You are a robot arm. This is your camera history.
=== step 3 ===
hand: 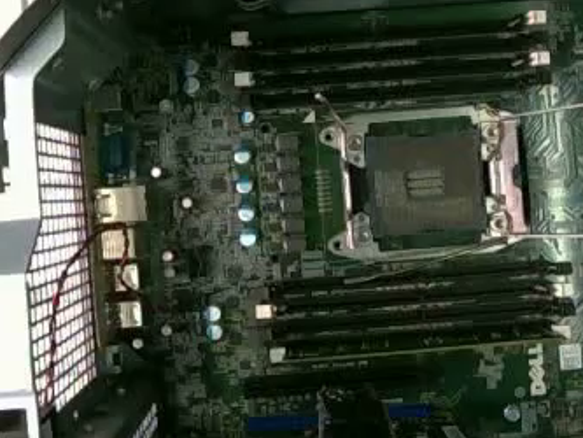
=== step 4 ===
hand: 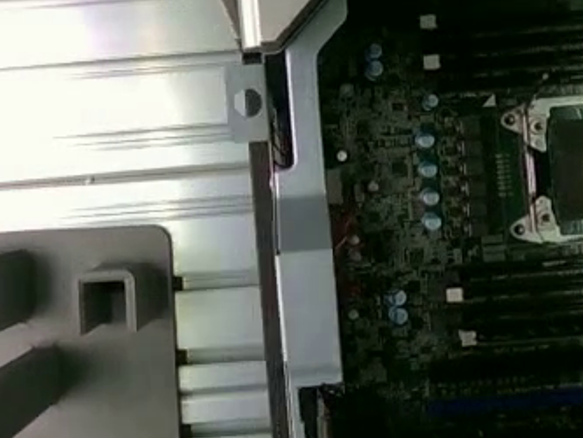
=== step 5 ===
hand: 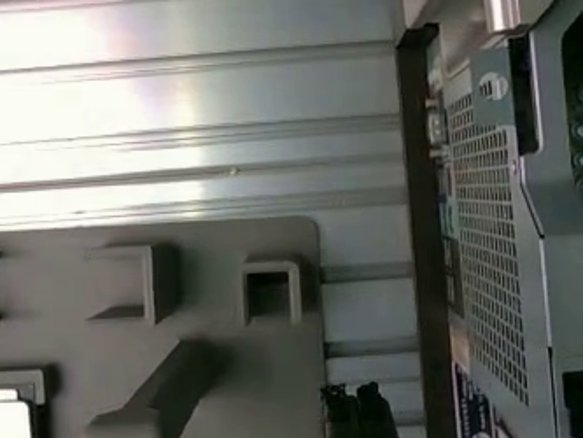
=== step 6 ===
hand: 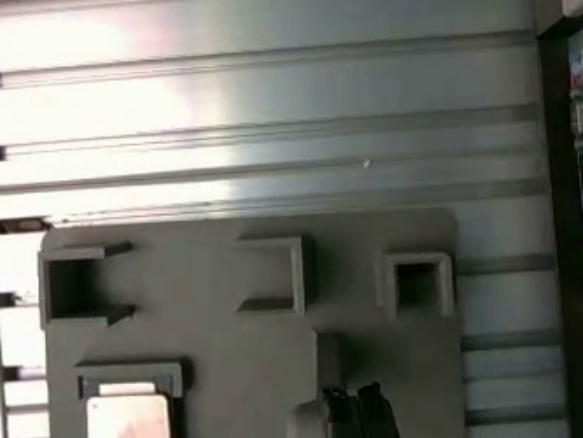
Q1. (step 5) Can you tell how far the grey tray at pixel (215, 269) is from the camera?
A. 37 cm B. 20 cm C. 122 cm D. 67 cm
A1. A

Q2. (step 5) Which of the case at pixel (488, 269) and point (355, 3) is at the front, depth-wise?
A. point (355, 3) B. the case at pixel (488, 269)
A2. B

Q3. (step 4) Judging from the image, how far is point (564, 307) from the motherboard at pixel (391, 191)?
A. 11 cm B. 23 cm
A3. A

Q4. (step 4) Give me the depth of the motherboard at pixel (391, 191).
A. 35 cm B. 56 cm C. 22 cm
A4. A

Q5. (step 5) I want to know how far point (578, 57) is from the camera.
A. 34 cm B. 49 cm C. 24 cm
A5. A

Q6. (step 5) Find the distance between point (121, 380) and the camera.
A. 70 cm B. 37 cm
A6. B

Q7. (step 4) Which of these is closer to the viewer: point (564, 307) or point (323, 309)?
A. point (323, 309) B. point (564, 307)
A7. A

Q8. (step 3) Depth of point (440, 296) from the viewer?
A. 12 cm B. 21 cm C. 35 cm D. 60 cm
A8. C

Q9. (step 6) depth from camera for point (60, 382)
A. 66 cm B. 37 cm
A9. B

